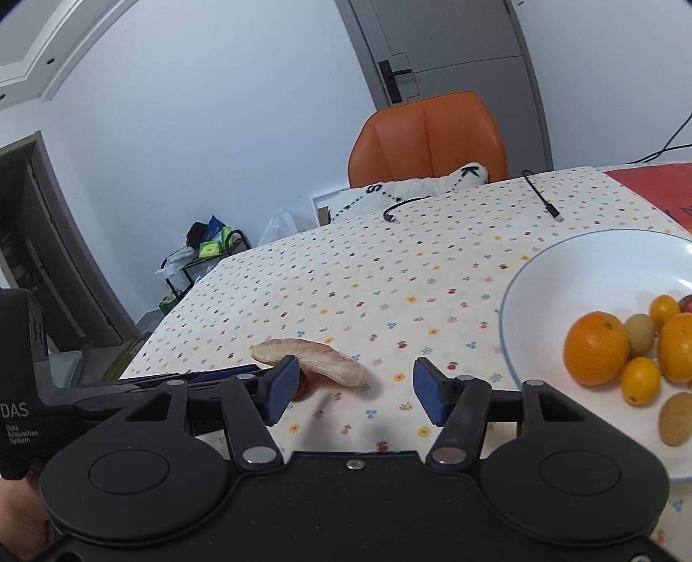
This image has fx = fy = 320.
Q1. how far away is the point at (232, 302) from the camera in this shot
[1] 28.7cm
[2] 19.8cm
[3] 41.8cm
[4] 60.7cm
A1. [3]

Q2. How much more distant from the viewpoint is the point at (357, 114) than the point at (422, 177)?
[1] 8.6cm
[2] 61.7cm
[3] 16.5cm
[4] 31.9cm
A2. [2]

Q3. how far between the white bowl at (562, 268) and the point at (422, 177)
[1] 76.4cm
[2] 317.6cm
[3] 647.3cm
[4] 155.8cm
A3. [1]

